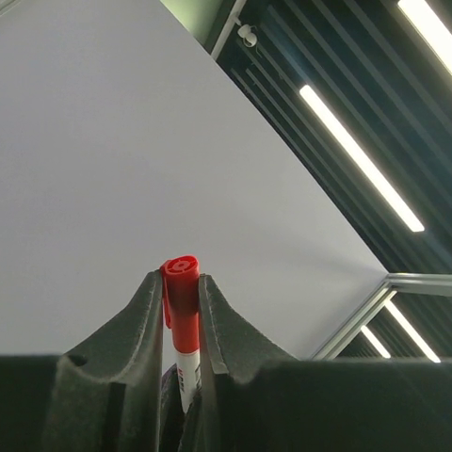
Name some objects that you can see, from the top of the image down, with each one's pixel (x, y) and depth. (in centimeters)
white security camera: [245, 32], 250.7 cm
ceiling light: [324, 114], 255.2 cm

